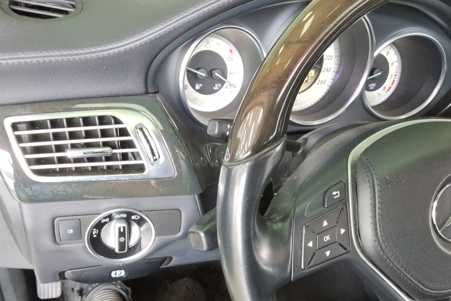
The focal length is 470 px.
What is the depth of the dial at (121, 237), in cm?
50.9
